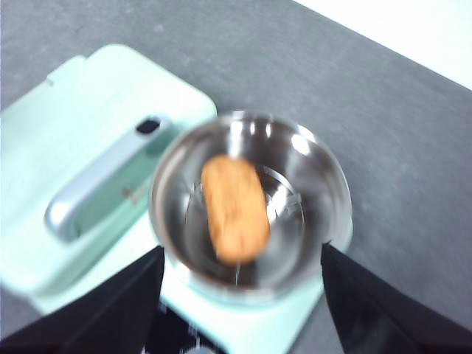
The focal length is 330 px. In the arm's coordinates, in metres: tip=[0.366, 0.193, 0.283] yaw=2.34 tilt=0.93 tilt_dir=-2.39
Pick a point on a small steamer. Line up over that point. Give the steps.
Small steamer: pixel (313, 214)
Going straight down, the gripper lands at: (235, 330)
Offset right in the image ≈ 0.069 m
Offset up in the image ≈ 0.091 m
Image right, in the arm's axes = (cos(yaw), sin(yaw)) = (cos(2.34), sin(2.34)) = (-0.696, 0.718)
Image up, in the arm's axes = (-sin(yaw), cos(yaw)) = (-0.718, -0.696)
Move = offset right × image right + offset up × image up = 0.069 × (-0.696, 0.718) + 0.091 × (-0.718, -0.696) = (-0.113, -0.014) m
Target = tip + move = (0.366, 0.193) + (-0.113, -0.014) = (0.253, 0.179) m
Distance to move = √((-0.113)² + (-0.014)²) = 0.114 m
Lined up to begin with (within 0.02 m)? 0.114 ≥ 0.02, so no
